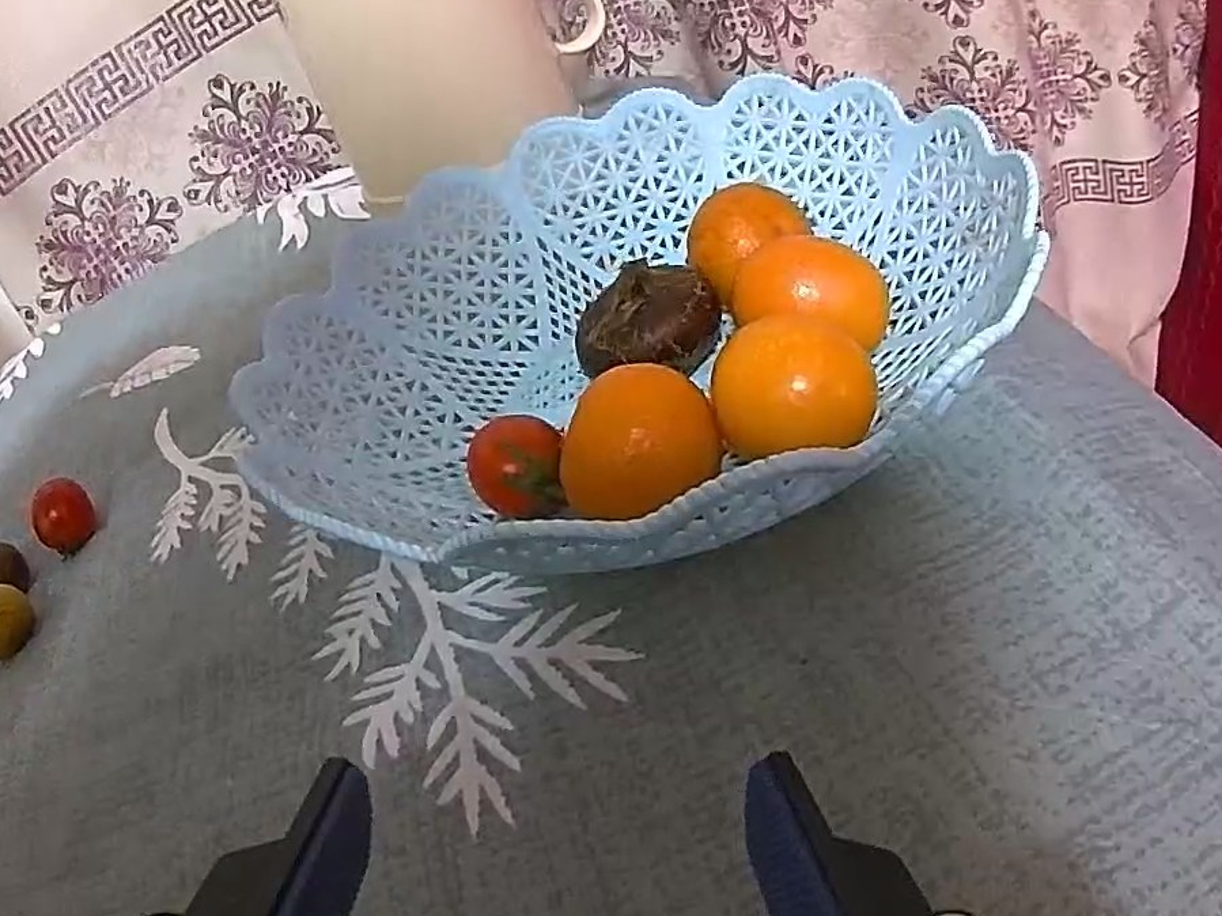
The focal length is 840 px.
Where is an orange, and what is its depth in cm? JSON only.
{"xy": [644, 443], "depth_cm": 17.4}
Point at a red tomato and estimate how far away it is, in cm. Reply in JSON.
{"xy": [515, 450], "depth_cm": 20.4}
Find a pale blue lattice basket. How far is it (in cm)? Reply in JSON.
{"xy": [441, 326], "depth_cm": 27.0}
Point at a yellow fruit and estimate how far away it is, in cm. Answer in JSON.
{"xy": [810, 277], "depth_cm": 19.4}
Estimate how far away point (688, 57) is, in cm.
58.0
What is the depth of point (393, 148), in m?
0.359
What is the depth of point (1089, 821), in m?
0.108
